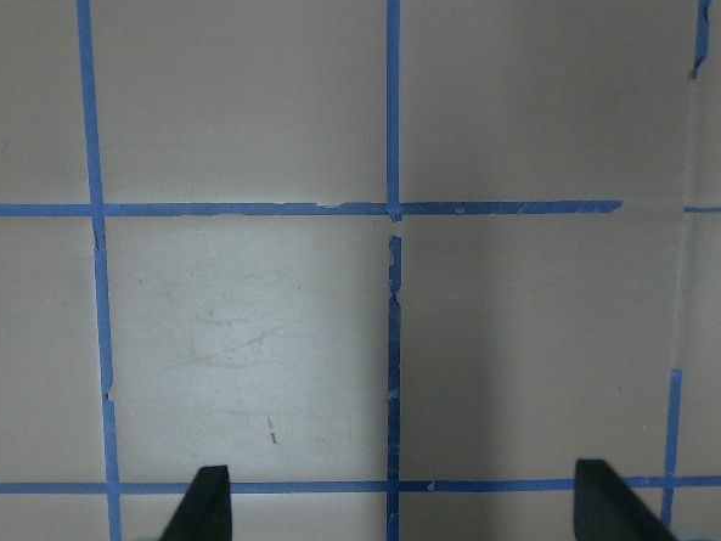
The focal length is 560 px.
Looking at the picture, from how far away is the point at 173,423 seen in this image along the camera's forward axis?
0.475 metres

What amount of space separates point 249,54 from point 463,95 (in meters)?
0.170

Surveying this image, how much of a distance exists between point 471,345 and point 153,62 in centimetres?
34.0

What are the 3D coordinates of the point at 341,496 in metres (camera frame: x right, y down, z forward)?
(-0.017, 0.195, 0.486)

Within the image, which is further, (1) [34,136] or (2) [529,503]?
(2) [529,503]

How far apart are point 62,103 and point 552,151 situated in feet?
1.276

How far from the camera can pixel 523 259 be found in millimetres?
464

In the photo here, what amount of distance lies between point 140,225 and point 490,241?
28.4 centimetres

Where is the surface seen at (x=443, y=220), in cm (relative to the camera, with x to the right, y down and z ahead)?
(6.7, -4.0, 45.8)

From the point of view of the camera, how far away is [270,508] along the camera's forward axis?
0.487m

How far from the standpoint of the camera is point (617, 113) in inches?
17.72

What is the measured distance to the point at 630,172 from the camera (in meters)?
0.456

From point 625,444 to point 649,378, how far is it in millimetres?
61

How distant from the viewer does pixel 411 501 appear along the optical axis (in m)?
0.489

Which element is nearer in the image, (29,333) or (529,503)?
(29,333)

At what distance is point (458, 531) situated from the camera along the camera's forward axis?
0.494m

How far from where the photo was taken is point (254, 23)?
435mm

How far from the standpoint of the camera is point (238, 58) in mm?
438

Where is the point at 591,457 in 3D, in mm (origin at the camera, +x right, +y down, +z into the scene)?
(199, 161, 487)

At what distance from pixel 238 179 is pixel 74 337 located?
18.9 centimetres
